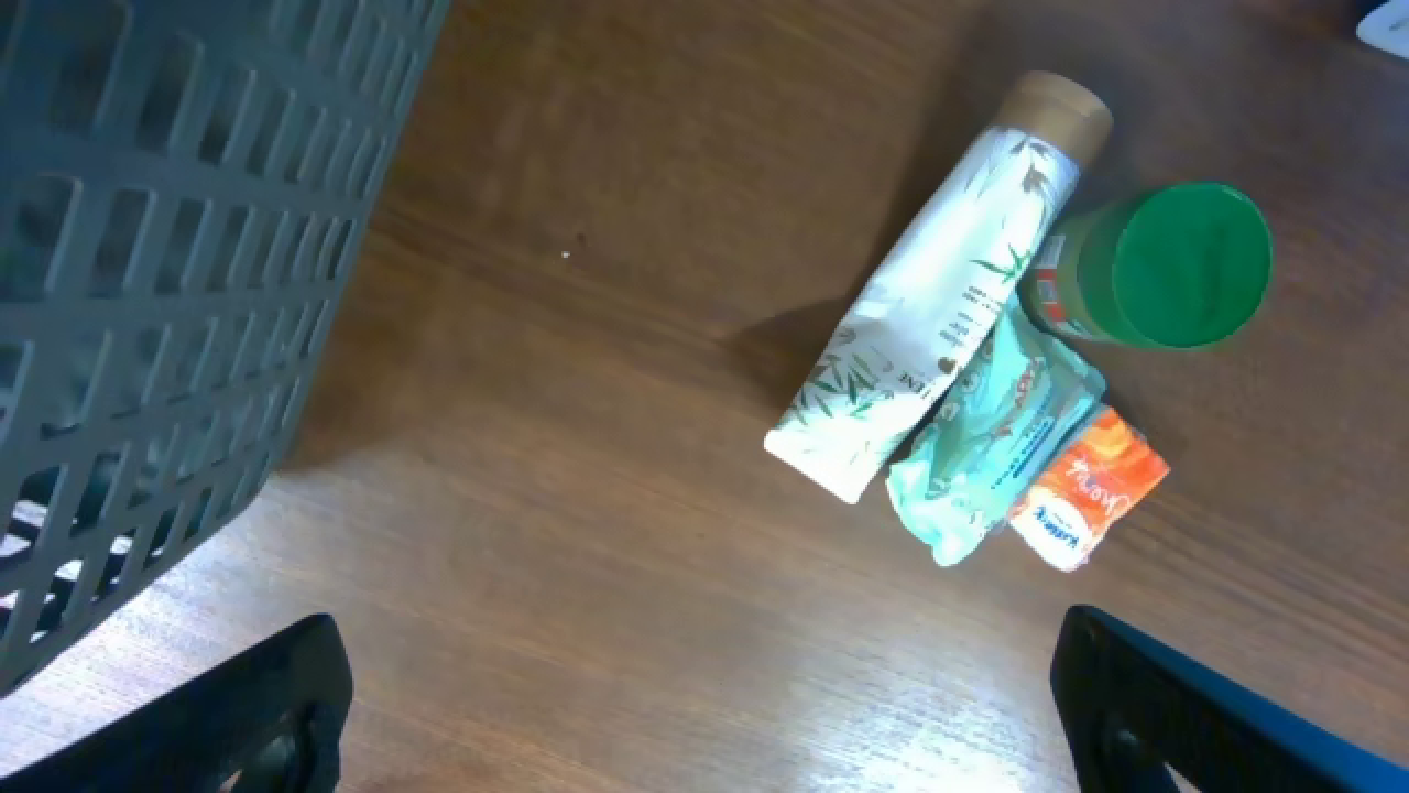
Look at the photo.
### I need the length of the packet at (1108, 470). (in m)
Probably 0.08 metres.

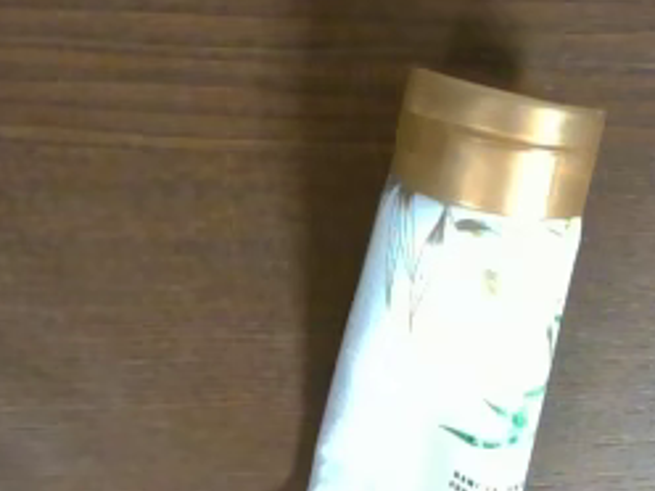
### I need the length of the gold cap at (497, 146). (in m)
Probably 0.04 metres.

